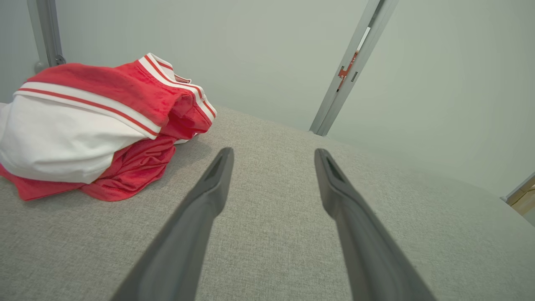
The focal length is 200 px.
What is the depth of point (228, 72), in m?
0.714
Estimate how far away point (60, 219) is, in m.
0.179
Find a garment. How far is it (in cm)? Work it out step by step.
Pixel: (96, 125)
Edges: (98, 66), (115, 200)
Apparent size = sqrt((115 - 98)**2 + (200 - 66)**2) = 135 px
Actual size ~ 13.1 cm
Distance from the camera = focal length * actual size / apparent size = 200 * 13.1 / 135 = 19.4 cm
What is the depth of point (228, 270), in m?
0.186
